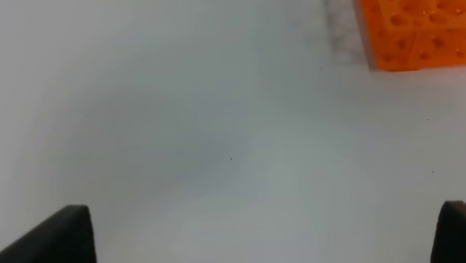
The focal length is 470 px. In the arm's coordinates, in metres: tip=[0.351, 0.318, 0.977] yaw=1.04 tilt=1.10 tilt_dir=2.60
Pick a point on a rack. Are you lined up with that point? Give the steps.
Rack: at (429, 8)
Where the gripper would land if lowered straight down: below the picture
Error right in the picture ≈ 0.169 m
Error up in the picture ≈ 0.314 m
Picture right, in the arm's axes = (cos(yaw), sin(yaw)) = (cos(1.04), sin(1.04)) = (0.506, 0.862)
Picture up, in the arm's axes = (-sin(yaw), cos(yaw)) = (-0.862, 0.506)
Move = error right × picture right + error up × picture up = 0.169 × (0.506, 0.862) + 0.314 × (-0.862, 0.506) = (-0.185, 0.305) m
Target = tip + move = (0.351, 0.318) + (-0.185, 0.305) = (0.166, 0.623) m
Distance to move = √((-0.185)² + 0.305²) = 0.357 m
Lined up (within 0.02 m)? 0.357 ≥ 0.02, so no
